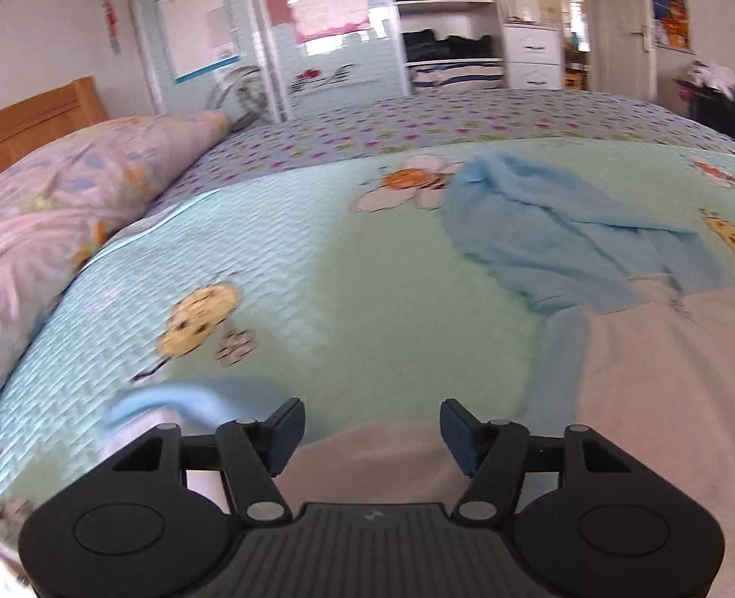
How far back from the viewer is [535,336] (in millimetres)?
220

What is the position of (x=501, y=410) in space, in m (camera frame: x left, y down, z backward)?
(-0.074, 0.061, -0.183)

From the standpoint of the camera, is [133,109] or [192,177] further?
[133,109]

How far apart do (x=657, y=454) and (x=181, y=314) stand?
383mm

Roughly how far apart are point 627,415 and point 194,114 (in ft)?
4.298

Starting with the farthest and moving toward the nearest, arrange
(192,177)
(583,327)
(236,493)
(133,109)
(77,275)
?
(133,109) → (192,177) → (77,275) → (583,327) → (236,493)

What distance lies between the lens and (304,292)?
303 millimetres

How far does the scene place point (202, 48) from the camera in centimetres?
158.7

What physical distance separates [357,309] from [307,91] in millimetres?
2029

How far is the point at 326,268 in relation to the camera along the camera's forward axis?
326mm

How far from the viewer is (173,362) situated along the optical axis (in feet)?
0.860

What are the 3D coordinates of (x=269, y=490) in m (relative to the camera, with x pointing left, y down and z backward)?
(0.020, 0.039, -0.064)

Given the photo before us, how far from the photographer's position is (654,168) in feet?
1.362

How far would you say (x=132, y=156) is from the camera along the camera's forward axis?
0.631 m

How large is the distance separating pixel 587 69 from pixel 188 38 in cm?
322.9

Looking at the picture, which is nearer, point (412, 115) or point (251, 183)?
point (251, 183)

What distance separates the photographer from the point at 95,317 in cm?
34.4

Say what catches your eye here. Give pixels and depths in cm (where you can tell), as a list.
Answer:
- mint quilt (320, 277): 31.6 cm
- door (629, 40)
- floral pillow (79, 180): 48.7 cm
